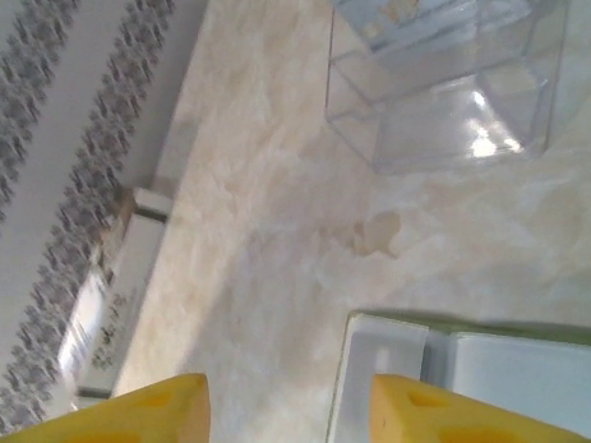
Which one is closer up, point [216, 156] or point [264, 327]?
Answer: point [264, 327]
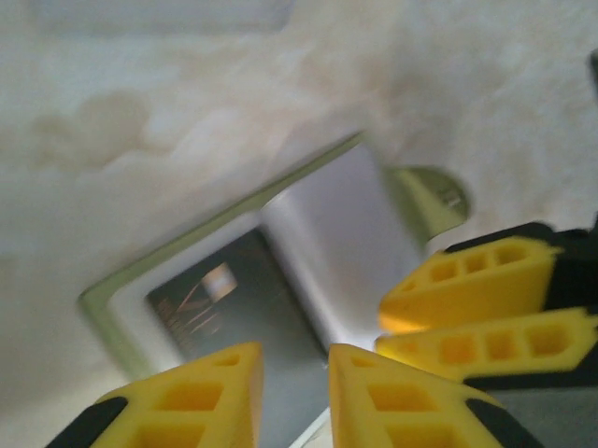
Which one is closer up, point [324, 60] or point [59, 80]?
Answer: point [59, 80]
